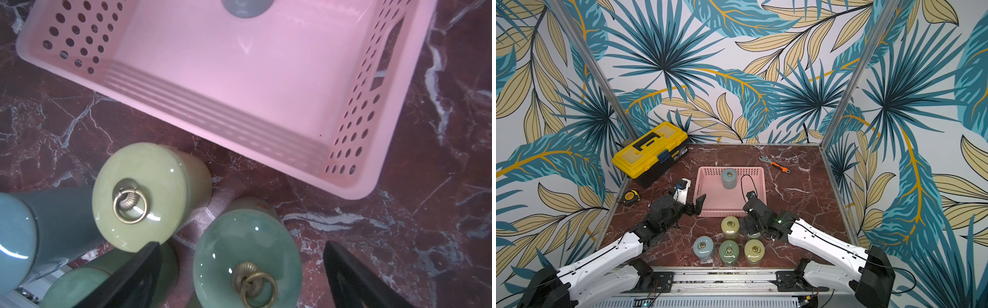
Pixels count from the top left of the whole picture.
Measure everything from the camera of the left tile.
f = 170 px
**Question:** Tell me how far into the scene the green canister near (247, 255) sits, measured from the camera. In cm, please. Roughly is fine. Tell me briefly.
**Answer:** 12 centimeters or so.

**Question:** Is the robot's tool lined up with the green canister near (247, 255), allowing 1.4 centimeters of error? Write 1 for yes and 0 for no.
**Answer:** 0

